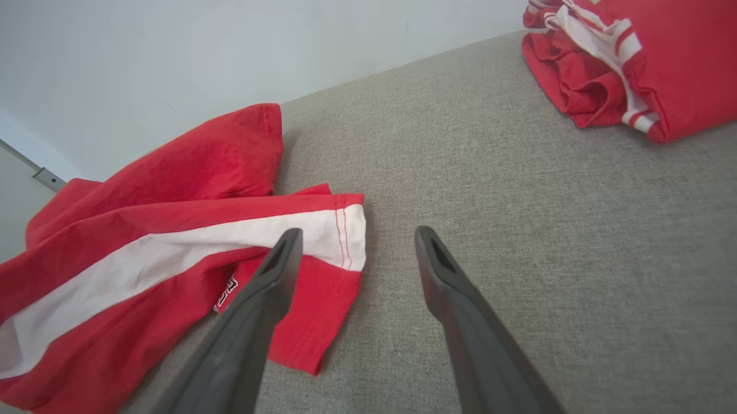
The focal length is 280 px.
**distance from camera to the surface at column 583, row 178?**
5.7 in

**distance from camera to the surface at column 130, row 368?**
6.4 in

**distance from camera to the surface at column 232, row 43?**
19.8 in

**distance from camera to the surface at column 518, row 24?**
16.2 in

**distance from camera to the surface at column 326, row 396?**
5.1 in

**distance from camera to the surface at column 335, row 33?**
18.3 in

